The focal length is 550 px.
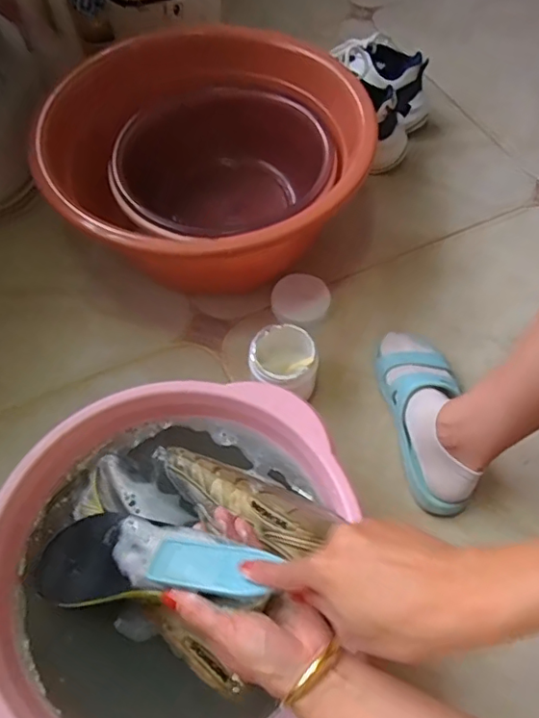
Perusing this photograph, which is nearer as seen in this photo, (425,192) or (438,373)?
(438,373)

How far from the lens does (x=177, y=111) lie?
88.2cm

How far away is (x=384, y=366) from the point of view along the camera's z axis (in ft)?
2.335

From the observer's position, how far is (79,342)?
81.2cm

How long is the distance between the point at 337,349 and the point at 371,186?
297 mm

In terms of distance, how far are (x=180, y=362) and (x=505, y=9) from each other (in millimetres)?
1035

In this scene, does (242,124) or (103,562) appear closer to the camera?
(103,562)

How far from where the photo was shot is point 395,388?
691mm

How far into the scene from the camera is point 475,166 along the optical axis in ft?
3.107

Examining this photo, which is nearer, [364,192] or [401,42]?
[364,192]

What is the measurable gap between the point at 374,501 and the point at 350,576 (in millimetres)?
337

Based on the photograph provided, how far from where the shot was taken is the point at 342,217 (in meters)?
0.848

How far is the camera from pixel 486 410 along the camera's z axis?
21.39 inches

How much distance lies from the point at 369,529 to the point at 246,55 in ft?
2.580

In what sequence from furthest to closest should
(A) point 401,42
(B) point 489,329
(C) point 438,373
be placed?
(A) point 401,42
(B) point 489,329
(C) point 438,373

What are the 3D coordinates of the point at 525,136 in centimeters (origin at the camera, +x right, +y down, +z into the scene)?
(46.9, -40.9, 101.6)

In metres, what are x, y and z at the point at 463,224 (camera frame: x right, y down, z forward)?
(0.313, -0.216, 0.892)

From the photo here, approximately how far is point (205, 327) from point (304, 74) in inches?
16.36

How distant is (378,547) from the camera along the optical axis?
13.09 inches

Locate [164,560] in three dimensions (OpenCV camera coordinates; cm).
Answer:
(-8.3, 15.8, 43.4)

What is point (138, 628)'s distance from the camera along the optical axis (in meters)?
0.508

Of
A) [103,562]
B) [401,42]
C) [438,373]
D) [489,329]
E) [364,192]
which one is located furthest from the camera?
[401,42]

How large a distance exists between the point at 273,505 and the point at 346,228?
1.660ft
